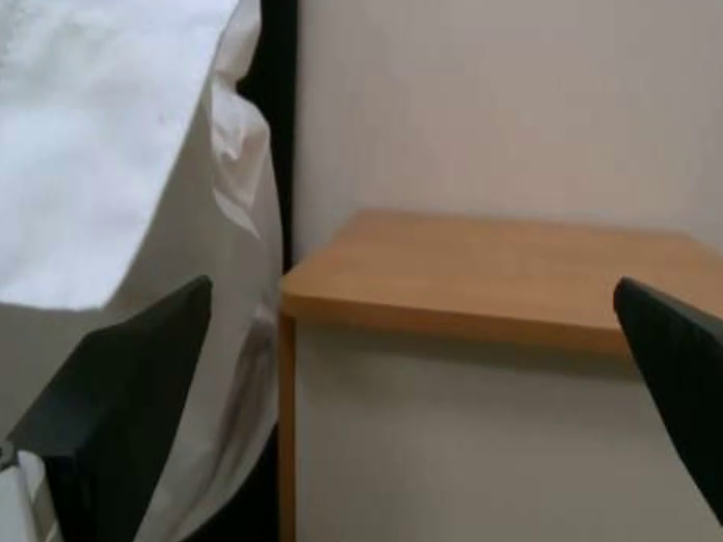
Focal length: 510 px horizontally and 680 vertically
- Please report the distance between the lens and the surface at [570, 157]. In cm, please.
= 61.8
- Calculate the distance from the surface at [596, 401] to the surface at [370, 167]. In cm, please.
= 39.9
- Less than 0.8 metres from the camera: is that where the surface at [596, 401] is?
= Yes.
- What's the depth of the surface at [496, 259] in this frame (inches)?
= 17.9
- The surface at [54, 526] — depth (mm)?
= 72
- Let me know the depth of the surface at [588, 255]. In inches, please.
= 18.7
